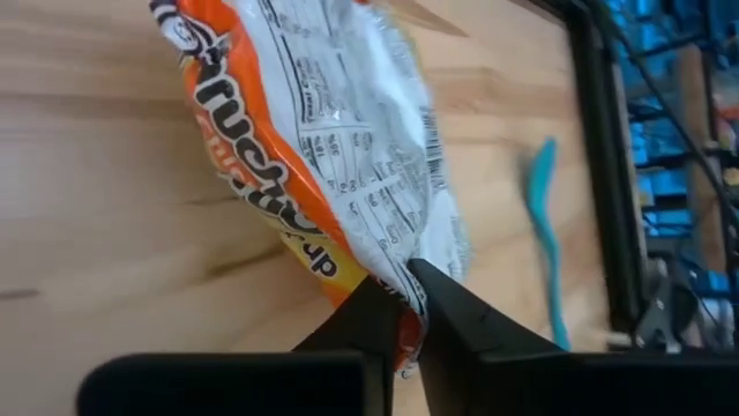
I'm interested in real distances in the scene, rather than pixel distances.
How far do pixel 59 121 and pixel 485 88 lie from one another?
0.716 ft

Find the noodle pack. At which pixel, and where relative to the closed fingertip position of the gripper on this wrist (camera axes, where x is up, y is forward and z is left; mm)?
[335,150], offset (34, -16, 19)

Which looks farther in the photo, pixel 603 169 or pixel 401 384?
pixel 603 169

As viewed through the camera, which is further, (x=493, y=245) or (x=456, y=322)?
(x=493, y=245)

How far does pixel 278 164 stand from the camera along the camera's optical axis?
0.266ft

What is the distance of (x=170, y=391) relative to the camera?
3.5cm

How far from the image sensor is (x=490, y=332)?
6.4 centimetres

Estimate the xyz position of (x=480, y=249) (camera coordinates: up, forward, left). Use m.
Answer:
(-0.022, 0.216, -0.063)

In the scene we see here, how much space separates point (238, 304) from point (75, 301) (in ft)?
0.135

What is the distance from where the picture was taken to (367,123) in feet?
0.345

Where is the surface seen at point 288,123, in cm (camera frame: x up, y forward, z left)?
(2.0, 8.4, 1.9)

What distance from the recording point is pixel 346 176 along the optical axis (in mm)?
94

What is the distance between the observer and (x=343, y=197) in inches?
3.59

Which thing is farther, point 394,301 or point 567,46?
point 567,46

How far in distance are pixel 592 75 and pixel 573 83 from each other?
22 millimetres

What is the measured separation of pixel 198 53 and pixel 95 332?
0.236 feet

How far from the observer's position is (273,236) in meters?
0.127

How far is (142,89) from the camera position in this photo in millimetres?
104
